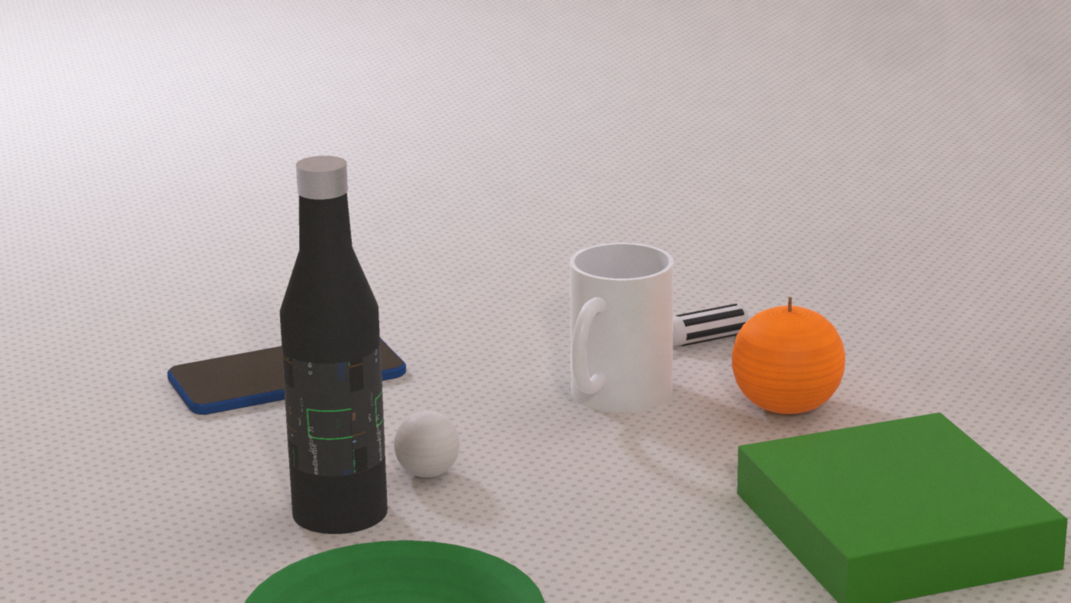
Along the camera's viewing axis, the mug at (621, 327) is 1.5 m out.
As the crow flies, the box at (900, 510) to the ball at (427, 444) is 0.3 m.
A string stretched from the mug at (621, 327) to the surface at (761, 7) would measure 1.1 m.
